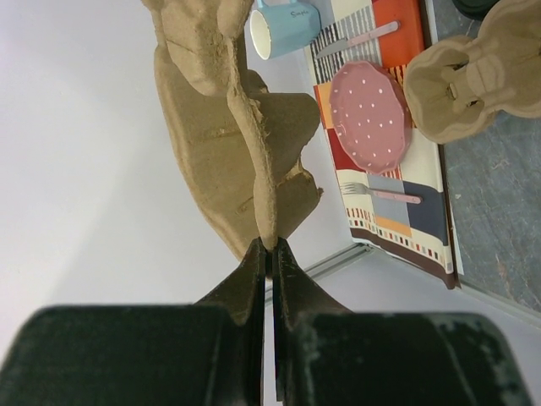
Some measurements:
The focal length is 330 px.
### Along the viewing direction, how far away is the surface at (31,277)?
0.619m

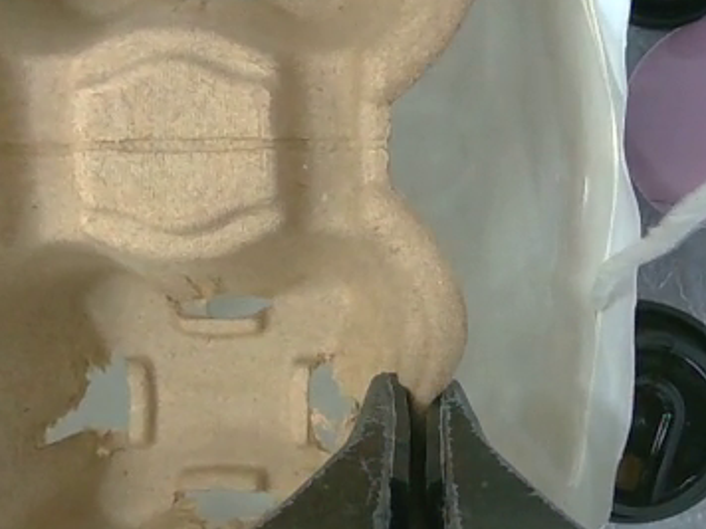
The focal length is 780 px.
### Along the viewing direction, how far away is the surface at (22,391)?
0.154m

